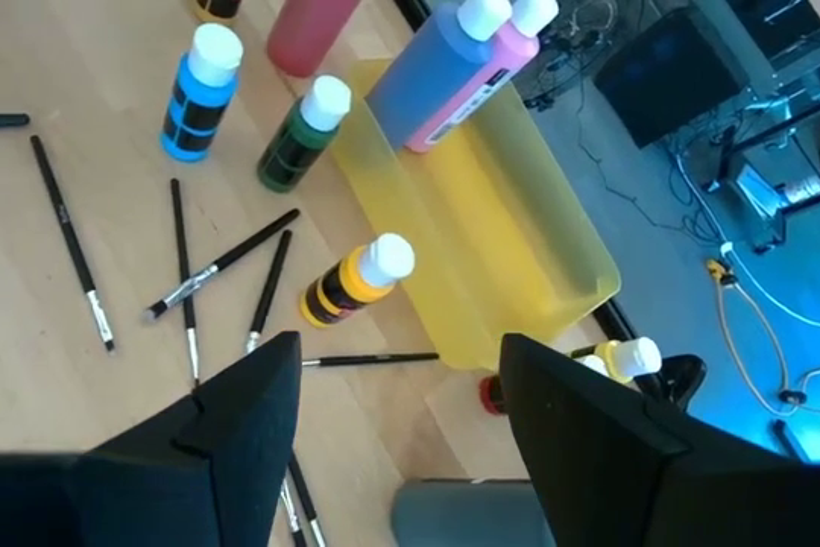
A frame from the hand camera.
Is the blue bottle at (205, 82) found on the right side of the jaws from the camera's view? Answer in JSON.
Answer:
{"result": false}
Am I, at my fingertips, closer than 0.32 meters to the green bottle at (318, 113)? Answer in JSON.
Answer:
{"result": true}
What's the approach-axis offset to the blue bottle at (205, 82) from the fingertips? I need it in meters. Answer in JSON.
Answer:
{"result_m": 0.205}
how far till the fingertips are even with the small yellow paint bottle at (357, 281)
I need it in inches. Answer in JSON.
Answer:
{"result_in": 6.9}
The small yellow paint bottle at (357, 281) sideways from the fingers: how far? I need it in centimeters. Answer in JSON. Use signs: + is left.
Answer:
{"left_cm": 1.3}
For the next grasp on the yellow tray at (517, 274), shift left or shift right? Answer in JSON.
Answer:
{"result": "right"}
